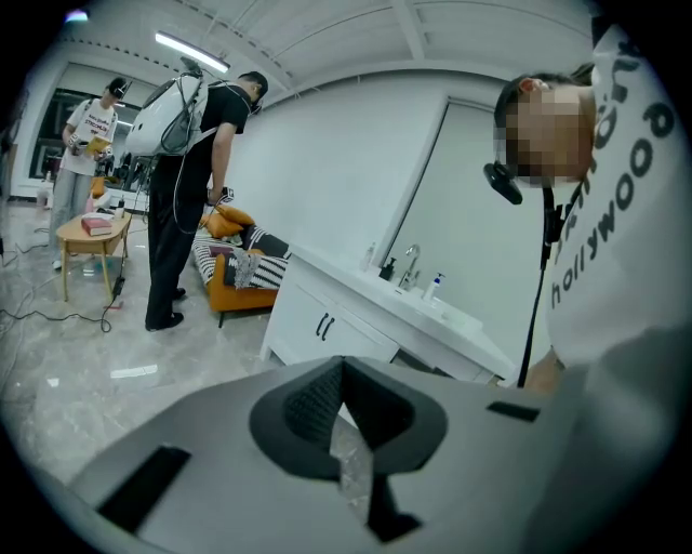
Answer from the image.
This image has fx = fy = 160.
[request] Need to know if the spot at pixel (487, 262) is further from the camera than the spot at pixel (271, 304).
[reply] no
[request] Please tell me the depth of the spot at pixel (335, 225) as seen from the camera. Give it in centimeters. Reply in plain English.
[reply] The camera is 125.6 cm from the spot at pixel (335, 225).
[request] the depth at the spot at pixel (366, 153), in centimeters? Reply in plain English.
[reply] 112.8 cm.
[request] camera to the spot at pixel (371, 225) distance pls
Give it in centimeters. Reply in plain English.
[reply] The spot at pixel (371, 225) sits about 110.8 cm away.
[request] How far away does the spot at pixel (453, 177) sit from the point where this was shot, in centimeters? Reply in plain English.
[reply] The depth is 96.3 cm.
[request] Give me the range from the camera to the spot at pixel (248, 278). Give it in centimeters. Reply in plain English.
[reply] Looks like 99.4 cm.
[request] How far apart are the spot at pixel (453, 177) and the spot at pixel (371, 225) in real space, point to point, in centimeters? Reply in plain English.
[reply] roughly 72.9 cm
